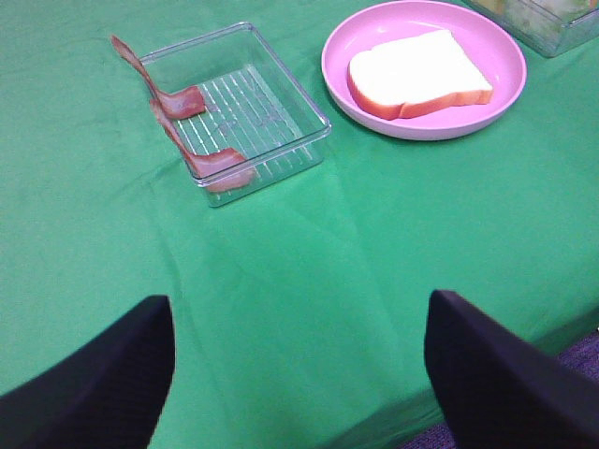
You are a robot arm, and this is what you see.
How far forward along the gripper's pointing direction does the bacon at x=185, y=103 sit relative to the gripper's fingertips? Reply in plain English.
Moving straight along its axis, the tool tip reaches the level of the bacon at x=185, y=103 after 41.1 cm.
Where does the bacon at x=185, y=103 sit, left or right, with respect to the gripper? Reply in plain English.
To reach the bacon at x=185, y=103, the hand has to go left.
